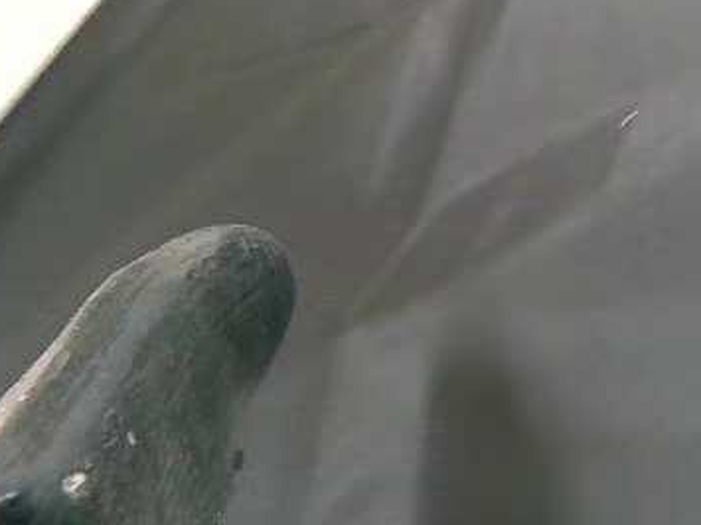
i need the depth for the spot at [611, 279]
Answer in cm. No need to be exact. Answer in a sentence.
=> Seen from the camera, the spot at [611, 279] lies at a depth of 14 cm.
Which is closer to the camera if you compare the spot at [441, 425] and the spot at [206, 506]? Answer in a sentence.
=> Of the spot at [441, 425] and the spot at [206, 506], the lower depth value goes to the spot at [206, 506].
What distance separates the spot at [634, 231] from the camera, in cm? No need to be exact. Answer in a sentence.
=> The scene depth at the spot at [634, 231] is 14 cm.
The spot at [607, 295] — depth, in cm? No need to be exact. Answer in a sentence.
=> The range from the camera to the spot at [607, 295] is 14 cm.
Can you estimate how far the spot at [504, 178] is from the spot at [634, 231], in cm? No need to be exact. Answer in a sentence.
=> The real-world distance between the spot at [634, 231] and the spot at [504, 178] is approximately 3 cm.
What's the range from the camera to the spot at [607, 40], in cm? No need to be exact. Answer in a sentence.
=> Looking through the camera, the spot at [607, 40] is about 18 cm away.
